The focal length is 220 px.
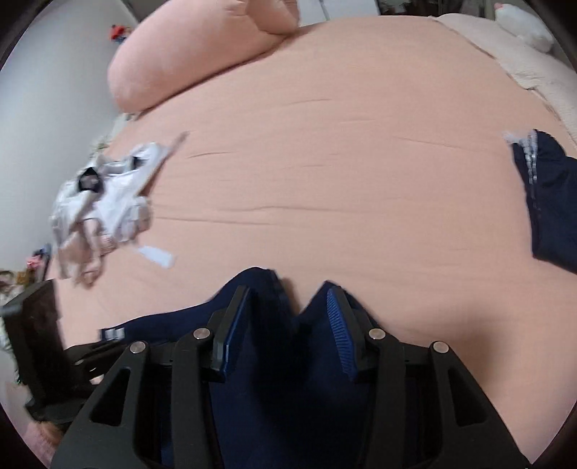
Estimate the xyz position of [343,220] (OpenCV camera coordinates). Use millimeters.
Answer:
(42, -11, 164)

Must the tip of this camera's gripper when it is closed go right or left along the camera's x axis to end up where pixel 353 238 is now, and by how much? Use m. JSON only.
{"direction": "right", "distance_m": 0.046}

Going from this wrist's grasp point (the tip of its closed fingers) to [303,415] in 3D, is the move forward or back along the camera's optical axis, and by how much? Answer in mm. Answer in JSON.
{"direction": "back", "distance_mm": 28}

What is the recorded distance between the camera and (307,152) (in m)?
0.214

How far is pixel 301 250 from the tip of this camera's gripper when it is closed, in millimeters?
44

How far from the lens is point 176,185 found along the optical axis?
28.1cm

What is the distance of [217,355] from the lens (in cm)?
6.7

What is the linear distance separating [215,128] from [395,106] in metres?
0.278

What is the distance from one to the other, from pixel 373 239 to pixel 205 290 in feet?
0.466

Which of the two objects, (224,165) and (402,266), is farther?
(224,165)

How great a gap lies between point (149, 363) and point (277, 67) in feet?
1.796

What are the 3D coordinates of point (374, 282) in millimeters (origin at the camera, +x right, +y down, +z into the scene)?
(56, 30, 134)

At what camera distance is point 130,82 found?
53.7 centimetres

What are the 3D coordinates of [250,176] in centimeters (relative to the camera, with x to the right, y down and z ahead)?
(-3.9, -6.2, 22.6)

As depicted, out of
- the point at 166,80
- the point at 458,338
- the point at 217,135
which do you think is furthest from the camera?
the point at 166,80

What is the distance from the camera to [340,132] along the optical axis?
213 millimetres

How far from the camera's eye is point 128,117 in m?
1.407

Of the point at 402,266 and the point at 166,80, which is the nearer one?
the point at 402,266

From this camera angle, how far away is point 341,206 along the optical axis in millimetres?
170

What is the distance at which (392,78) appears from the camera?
24.0 cm

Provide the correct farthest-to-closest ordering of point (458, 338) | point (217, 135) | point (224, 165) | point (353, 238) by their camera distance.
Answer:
point (217, 135) > point (224, 165) > point (353, 238) > point (458, 338)

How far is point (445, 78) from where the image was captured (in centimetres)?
20.8

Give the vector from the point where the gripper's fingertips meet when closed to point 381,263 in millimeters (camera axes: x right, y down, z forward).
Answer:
(62, -18, 9)

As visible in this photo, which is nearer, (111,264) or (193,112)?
(111,264)

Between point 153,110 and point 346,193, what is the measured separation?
96.9 cm

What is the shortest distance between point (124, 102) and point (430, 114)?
3.509ft

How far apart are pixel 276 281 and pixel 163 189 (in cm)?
24.9
